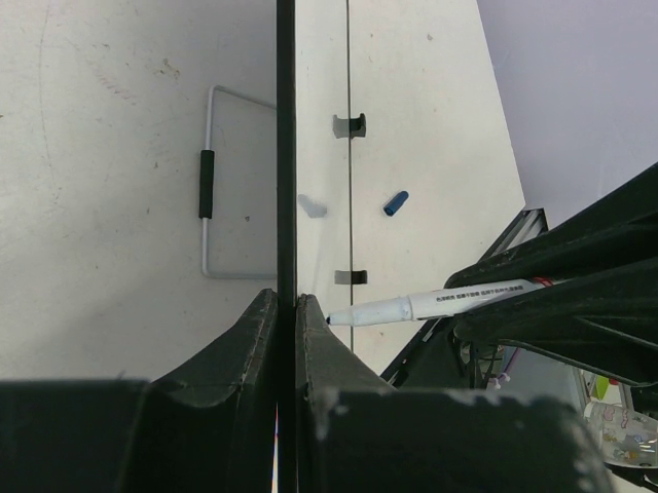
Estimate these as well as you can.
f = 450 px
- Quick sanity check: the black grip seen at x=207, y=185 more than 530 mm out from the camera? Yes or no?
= no
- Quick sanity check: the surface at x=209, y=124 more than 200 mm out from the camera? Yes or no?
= yes
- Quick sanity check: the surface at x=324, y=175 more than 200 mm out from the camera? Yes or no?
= yes
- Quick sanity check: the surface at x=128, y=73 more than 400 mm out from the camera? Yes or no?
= no
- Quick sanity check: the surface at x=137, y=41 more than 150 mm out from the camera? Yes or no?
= yes
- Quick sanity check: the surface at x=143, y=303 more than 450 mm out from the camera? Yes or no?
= no
